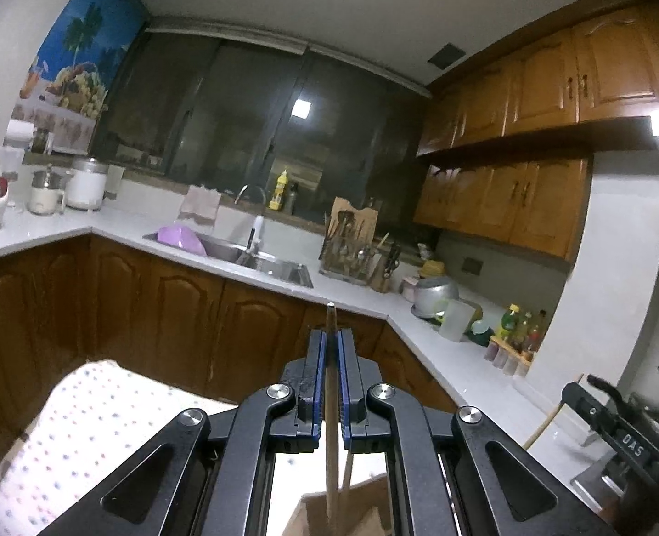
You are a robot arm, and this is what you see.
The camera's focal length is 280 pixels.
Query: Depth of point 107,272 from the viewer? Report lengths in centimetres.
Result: About 99.0 cm.
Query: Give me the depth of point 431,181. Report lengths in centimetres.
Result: About 169.7 cm.
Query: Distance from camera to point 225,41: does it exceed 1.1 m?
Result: Yes.
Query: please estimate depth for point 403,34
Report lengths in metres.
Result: About 1.179 m.
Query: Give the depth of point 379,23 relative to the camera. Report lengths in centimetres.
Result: About 114.6 cm.
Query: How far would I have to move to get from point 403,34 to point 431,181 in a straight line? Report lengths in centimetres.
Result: About 96.7 cm.
